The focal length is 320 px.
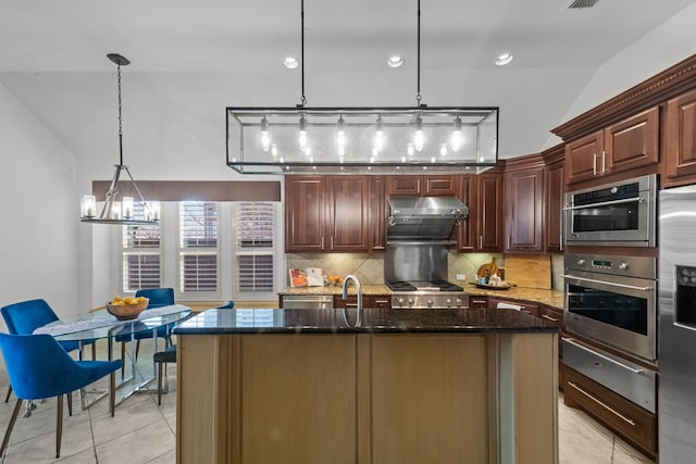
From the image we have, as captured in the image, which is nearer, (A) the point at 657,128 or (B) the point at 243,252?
(A) the point at 657,128

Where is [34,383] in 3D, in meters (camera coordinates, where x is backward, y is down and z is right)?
(-2.22, 1.04, -2.15)

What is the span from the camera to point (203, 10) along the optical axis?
85.5 inches

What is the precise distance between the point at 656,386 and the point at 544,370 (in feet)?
3.20

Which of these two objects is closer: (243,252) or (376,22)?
(376,22)

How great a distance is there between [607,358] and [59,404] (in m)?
3.93

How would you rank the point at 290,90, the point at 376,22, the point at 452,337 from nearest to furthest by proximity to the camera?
the point at 452,337, the point at 376,22, the point at 290,90

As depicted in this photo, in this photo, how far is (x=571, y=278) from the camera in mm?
2709

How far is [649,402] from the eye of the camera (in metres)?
2.06

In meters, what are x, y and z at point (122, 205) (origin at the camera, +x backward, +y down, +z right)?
(-2.87, -0.23, -2.00)

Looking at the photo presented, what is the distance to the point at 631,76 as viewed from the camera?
2.82 meters

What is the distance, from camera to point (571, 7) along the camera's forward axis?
2.16 meters

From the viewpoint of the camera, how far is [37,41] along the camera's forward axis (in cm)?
255

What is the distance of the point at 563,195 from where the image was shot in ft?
10.3

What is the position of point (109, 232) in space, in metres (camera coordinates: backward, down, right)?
(-4.91, 0.00, -3.62)

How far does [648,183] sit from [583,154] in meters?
0.63

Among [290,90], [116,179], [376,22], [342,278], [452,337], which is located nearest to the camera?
[452,337]

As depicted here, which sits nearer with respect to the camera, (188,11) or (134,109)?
(188,11)

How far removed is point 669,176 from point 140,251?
5900 mm

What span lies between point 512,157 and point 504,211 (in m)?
0.76

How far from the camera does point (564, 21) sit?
2336 millimetres

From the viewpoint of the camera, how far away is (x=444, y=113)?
1884mm

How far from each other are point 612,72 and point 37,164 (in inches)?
247
